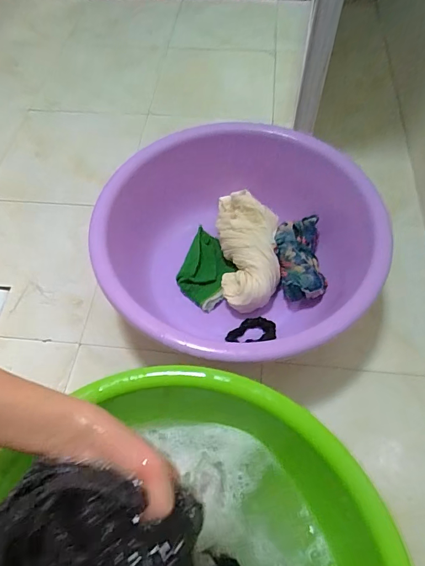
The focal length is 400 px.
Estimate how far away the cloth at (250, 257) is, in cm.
70.3
